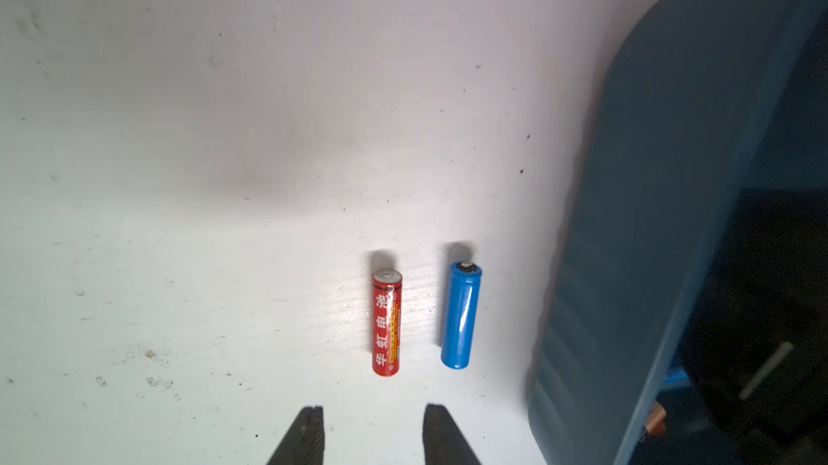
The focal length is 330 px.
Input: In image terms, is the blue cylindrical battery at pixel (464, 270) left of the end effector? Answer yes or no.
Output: no
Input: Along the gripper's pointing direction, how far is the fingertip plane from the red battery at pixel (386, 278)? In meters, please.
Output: In the gripper's forward direction, the gap from the tips to the red battery at pixel (386, 278) measures 0.053 meters.
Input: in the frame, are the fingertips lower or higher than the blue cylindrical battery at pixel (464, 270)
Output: In the frame, the fingertips appear lower than the blue cylindrical battery at pixel (464, 270).
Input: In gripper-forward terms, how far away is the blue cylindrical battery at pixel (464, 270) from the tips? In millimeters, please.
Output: Counting only the direction the gripper points, the blue cylindrical battery at pixel (464, 270) is ahead of the jaw tips by 58 millimeters.
